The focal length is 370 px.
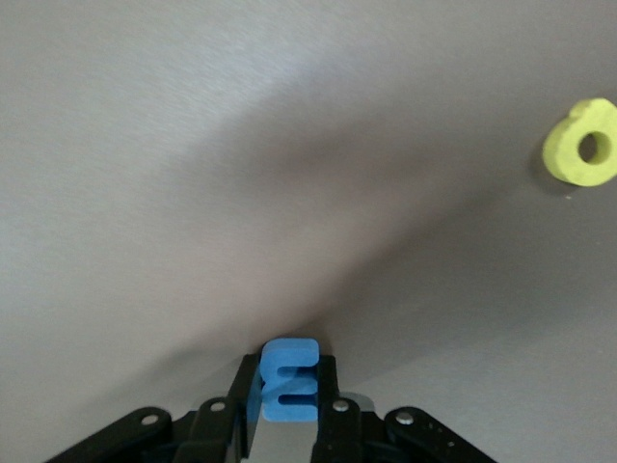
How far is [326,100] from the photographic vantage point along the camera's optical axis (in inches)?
5.05

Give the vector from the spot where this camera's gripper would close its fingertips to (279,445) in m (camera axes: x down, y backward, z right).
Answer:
(0.035, -0.008, -0.005)

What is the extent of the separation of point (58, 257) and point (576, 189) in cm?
20.0

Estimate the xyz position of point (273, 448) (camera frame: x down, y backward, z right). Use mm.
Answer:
(99, -173, -18)

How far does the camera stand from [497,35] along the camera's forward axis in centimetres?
12.1

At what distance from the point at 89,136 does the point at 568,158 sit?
6.65 inches

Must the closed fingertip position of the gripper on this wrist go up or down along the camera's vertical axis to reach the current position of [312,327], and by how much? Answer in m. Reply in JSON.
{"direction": "up", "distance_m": 0.025}

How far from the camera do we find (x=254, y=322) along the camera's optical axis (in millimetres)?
154

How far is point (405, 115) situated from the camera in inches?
5.08

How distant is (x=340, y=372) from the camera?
160mm

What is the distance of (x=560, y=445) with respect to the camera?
168 mm

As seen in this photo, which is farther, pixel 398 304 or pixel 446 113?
pixel 398 304

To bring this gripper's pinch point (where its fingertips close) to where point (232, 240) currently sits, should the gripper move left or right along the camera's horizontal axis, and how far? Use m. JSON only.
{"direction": "left", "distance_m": 0.020}

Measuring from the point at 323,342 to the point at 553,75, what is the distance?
0.421 feet

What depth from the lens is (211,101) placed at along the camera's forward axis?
12.9 cm

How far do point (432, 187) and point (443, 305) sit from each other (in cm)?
4.8

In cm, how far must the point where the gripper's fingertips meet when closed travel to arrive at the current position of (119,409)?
7.9

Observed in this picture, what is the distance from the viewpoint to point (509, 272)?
145mm

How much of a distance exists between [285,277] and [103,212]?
0.074m

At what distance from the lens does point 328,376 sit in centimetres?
14.1

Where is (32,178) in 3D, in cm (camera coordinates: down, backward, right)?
(-2.1, -13.9, -10.5)

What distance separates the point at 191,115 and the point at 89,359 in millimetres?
115

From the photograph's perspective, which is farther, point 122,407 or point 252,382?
point 122,407

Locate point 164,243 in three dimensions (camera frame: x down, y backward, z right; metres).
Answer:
(0.003, -0.145, -0.057)

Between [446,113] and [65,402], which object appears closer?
[446,113]
